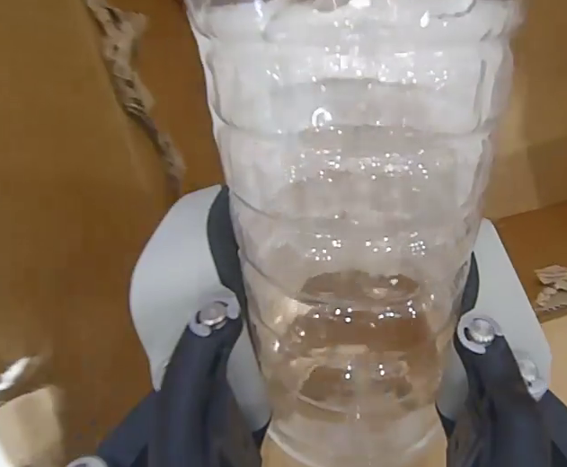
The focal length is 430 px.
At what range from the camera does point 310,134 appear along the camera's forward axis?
8.0 cm

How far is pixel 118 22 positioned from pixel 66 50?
4.2 centimetres

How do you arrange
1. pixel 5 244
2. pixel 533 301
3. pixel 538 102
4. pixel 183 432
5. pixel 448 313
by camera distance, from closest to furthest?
1. pixel 183 432
2. pixel 448 313
3. pixel 5 244
4. pixel 533 301
5. pixel 538 102

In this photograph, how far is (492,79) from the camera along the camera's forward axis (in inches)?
2.99

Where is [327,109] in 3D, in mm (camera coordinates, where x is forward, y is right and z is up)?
(77, 8, 22)

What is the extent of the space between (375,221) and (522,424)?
0.147 ft

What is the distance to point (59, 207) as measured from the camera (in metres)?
0.153

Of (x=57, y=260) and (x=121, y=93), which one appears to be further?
(x=121, y=93)

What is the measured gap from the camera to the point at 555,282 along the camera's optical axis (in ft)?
0.652

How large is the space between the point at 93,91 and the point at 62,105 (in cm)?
2.3

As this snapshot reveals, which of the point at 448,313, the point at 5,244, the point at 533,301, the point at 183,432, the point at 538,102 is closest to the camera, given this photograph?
the point at 183,432

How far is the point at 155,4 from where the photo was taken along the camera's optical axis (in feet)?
0.869

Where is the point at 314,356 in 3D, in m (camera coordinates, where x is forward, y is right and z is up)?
(0.101, 0.007, -0.029)

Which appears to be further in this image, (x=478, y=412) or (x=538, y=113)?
(x=538, y=113)

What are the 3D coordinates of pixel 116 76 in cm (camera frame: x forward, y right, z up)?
(20.0, -7.3, 6.9)

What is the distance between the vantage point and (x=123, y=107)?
202mm

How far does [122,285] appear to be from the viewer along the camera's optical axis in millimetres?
170

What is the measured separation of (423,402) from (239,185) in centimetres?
7.1

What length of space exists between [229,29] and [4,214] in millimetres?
94

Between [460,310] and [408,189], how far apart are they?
3.5cm

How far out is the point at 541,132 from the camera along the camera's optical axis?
0.317 meters

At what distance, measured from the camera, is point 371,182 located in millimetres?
81
